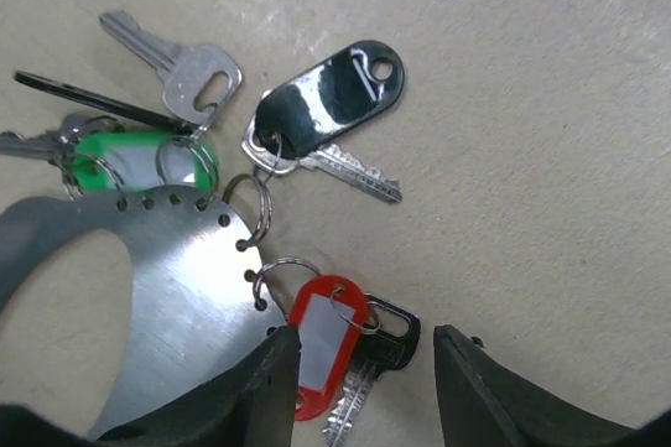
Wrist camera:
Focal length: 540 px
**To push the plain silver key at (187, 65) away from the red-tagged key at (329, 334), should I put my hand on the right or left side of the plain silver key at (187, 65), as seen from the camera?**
Right

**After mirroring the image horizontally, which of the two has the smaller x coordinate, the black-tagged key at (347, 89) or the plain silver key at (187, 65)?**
The black-tagged key

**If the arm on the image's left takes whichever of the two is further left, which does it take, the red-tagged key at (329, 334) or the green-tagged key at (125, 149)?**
The green-tagged key

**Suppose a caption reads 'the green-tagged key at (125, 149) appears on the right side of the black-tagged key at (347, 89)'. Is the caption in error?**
Yes

